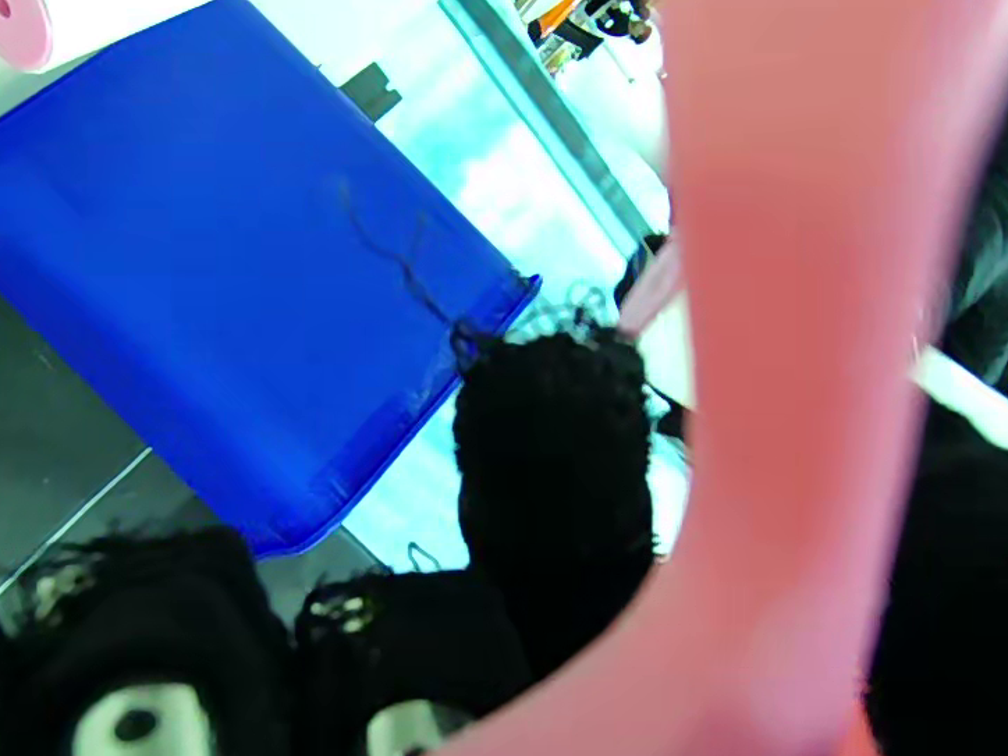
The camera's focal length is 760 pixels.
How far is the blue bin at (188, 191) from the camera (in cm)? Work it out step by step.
True span: about 24.5 cm
Edge pixels: (53, 85), (413, 433)
Span in the image = sqrt((413 - 53)^2 + (433 - 85)^2) = 501 px
Distance from the camera = focal length * true span / span in the image = 760 * 24.5 / 501 = 37.2 cm
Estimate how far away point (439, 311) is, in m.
0.43
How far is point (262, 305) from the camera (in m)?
0.39
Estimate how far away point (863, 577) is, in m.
0.07
